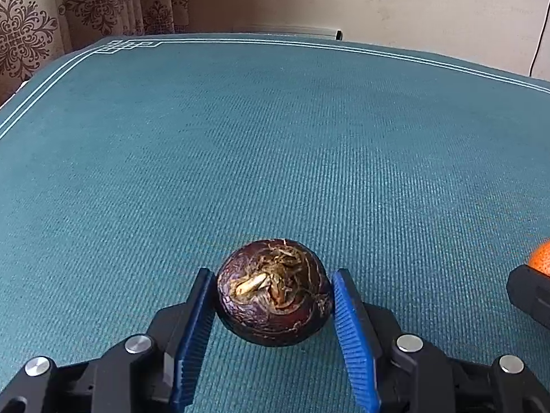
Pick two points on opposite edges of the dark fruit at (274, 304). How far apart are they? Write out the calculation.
Actual size ≈ 3.7 cm
Endpoints: (274, 239), (274, 347)
Size in the image = 347 - 239 = 108 px
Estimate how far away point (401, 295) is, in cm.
15.8
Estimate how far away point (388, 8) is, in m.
1.149
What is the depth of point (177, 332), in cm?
8.4
